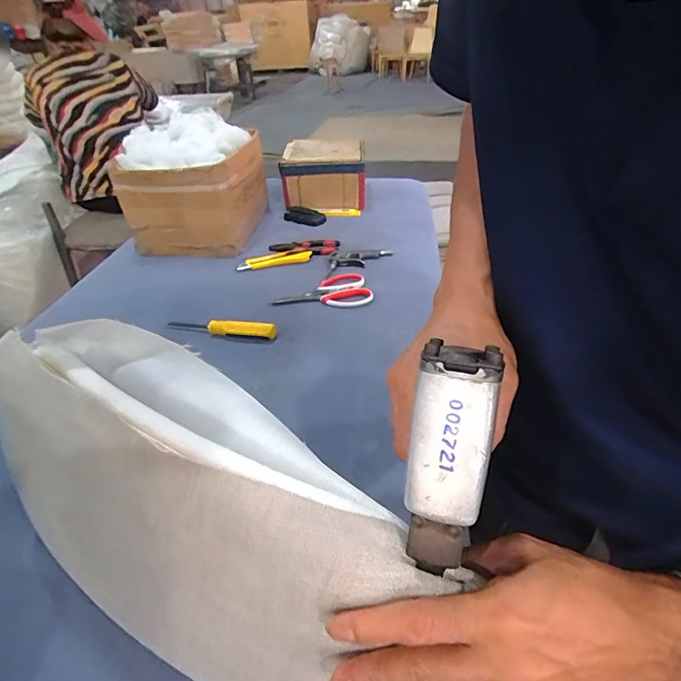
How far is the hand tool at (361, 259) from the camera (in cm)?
91.5
